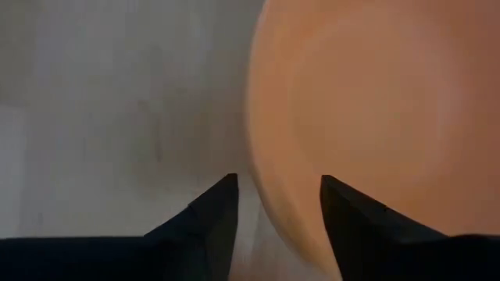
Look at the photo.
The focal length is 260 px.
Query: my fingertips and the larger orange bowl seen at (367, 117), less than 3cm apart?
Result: No
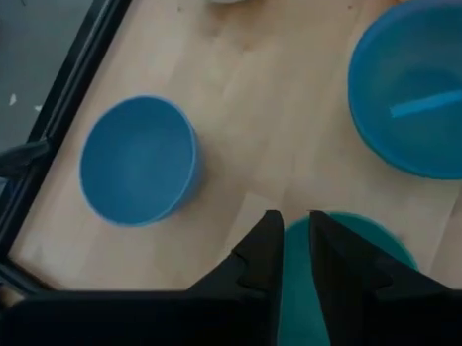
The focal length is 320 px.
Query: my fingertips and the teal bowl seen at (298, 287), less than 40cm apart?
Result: Yes
